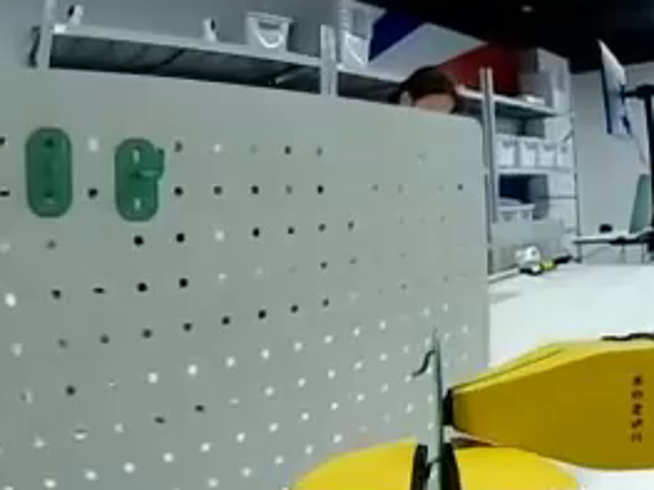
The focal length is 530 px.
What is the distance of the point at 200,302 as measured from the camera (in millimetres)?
304

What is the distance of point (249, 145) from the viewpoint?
32.0 cm

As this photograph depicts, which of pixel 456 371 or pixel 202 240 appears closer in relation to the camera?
pixel 202 240

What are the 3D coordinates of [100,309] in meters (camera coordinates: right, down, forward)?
(-0.124, 0.036, 0.266)

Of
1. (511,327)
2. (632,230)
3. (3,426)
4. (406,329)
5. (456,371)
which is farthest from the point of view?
(632,230)

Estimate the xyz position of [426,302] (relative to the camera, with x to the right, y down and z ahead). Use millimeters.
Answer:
(81, 48, 427)

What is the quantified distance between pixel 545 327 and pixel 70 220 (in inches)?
41.39

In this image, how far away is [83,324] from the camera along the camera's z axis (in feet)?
0.853

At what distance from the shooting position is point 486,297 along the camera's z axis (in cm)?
48.1

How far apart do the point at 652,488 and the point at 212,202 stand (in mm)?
472

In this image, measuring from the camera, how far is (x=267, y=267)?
33.1 centimetres

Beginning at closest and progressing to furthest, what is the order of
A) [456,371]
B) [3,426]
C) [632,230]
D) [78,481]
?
[3,426]
[78,481]
[456,371]
[632,230]

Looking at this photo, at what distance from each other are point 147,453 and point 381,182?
0.251 metres

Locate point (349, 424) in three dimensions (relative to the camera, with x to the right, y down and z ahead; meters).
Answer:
(0.013, 0.133, 0.377)

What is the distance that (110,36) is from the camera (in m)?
2.046

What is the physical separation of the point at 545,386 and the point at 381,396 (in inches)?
12.26

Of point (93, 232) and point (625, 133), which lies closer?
point (93, 232)

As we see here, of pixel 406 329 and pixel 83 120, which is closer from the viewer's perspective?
pixel 83 120

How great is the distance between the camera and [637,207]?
6.133 ft

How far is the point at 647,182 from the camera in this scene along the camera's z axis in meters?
1.875

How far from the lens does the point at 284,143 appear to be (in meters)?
0.336

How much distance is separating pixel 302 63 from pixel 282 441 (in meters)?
2.581

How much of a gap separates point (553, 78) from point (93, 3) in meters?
4.240
